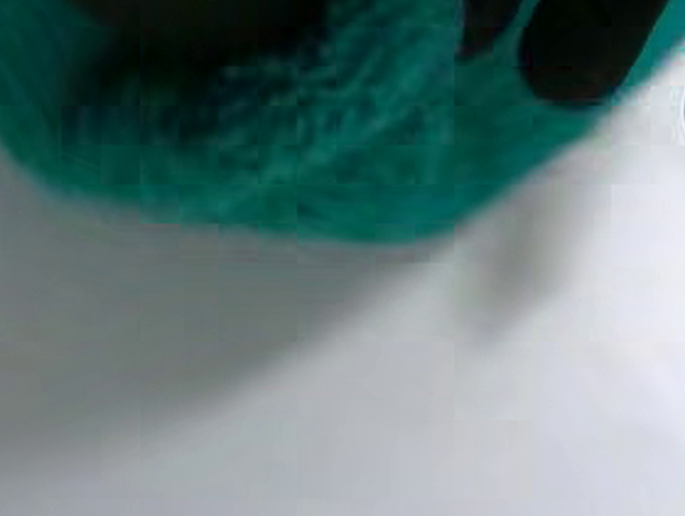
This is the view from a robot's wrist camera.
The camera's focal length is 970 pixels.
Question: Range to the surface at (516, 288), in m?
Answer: 0.17 m, roughly.

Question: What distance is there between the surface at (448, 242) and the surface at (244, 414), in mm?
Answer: Roughly 51 mm in a straight line.

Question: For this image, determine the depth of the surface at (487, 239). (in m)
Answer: 0.17 m, roughly.

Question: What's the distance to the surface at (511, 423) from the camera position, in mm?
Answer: Roughly 157 mm from the viewpoint.

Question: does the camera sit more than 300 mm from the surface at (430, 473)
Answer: no

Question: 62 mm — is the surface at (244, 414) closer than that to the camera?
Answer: no

